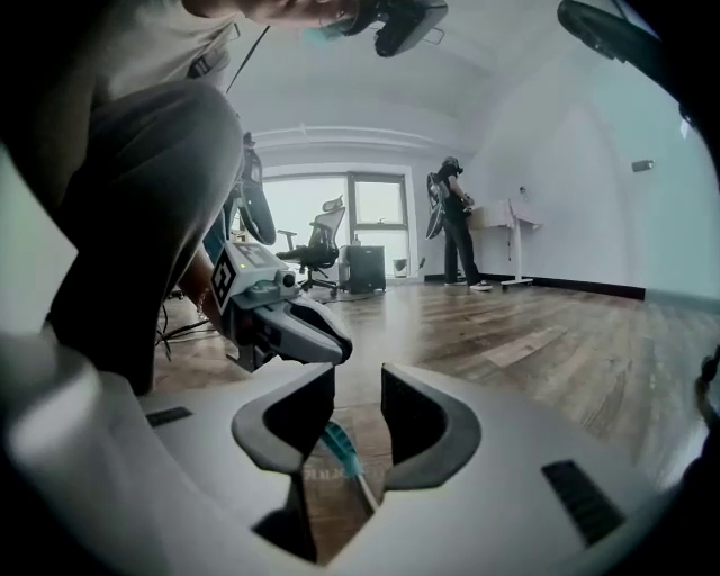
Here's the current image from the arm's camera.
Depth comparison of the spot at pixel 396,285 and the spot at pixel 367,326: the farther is the spot at pixel 396,285.
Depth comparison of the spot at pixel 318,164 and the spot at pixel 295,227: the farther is the spot at pixel 295,227.
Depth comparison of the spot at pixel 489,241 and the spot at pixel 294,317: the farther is the spot at pixel 489,241.
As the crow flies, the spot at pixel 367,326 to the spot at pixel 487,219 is 1.84 m.
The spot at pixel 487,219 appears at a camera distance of 1.57 m.
